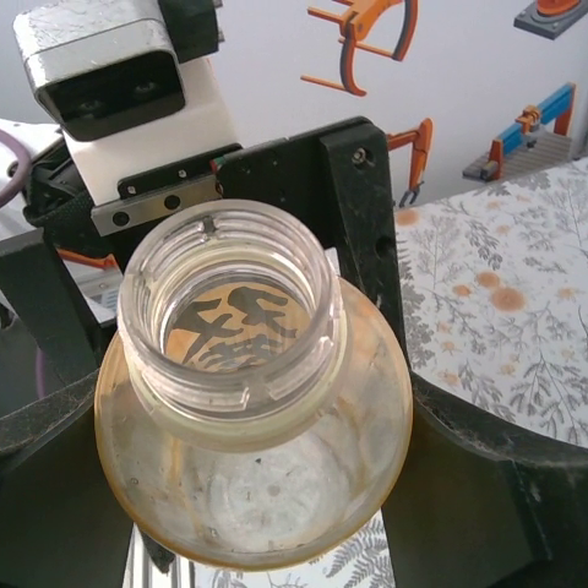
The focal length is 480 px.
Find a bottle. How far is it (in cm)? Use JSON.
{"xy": [254, 401], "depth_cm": 8.1}
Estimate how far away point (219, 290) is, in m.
0.102
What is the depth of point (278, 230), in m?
0.095
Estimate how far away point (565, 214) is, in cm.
68.5
